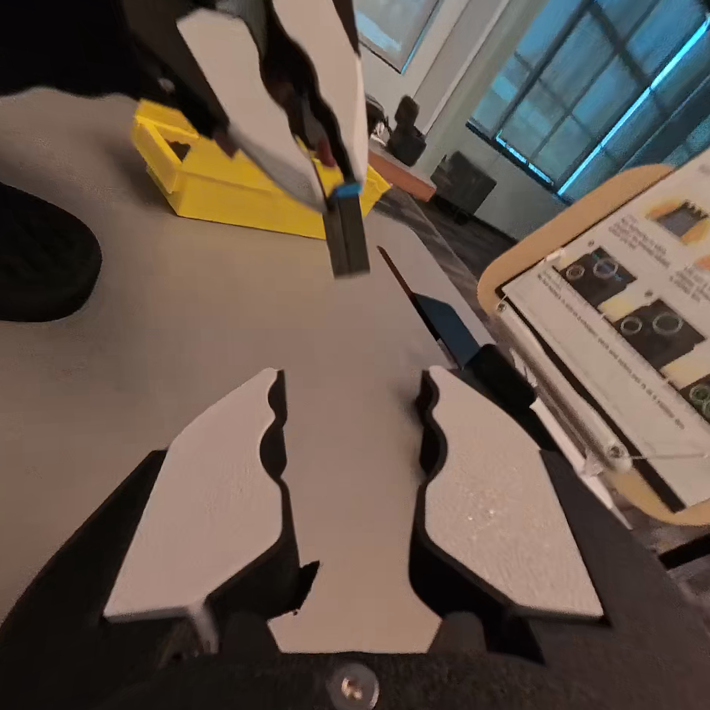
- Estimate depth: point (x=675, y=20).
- 467.4 centimeters
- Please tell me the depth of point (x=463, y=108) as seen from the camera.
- 417.7 centimeters
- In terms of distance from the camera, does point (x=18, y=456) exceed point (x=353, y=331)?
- no
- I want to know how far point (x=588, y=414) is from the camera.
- 37.2 centimeters
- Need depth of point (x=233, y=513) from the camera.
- 7.4 centimeters
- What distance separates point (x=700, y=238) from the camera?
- 41.5 centimeters
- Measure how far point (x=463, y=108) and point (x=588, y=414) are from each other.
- 452.9 centimeters
